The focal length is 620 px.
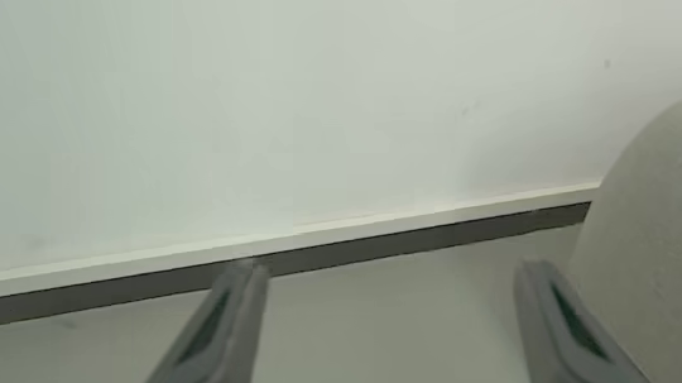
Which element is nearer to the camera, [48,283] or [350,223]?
[48,283]

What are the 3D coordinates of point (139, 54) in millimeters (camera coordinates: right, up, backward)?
(-186, 127, -593)

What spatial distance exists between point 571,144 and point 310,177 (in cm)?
37.5

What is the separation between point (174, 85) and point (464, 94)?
1.082 ft

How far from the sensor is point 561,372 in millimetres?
79

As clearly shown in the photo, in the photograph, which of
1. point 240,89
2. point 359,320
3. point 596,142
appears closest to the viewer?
point 240,89

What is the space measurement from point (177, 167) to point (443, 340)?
360mm

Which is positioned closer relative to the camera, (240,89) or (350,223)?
(240,89)

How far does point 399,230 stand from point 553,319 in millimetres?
716

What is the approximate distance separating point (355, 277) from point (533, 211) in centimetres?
28.6

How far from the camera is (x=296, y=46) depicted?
0.637 metres

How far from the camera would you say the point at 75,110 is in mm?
601

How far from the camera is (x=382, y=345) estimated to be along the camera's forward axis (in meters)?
0.702

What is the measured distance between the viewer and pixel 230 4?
59.5 cm

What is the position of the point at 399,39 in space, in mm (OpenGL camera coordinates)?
(65, 163, -671)

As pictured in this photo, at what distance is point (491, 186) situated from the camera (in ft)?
2.741

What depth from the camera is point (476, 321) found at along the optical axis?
742 mm

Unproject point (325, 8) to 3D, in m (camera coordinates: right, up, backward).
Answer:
(-0.014, 0.181, -0.625)

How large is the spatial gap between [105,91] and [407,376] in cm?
42.5

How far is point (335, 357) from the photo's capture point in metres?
0.682

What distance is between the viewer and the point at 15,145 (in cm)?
60.2

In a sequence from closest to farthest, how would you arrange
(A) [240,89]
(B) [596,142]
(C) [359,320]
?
1. (A) [240,89]
2. (C) [359,320]
3. (B) [596,142]

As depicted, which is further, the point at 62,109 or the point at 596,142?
the point at 596,142
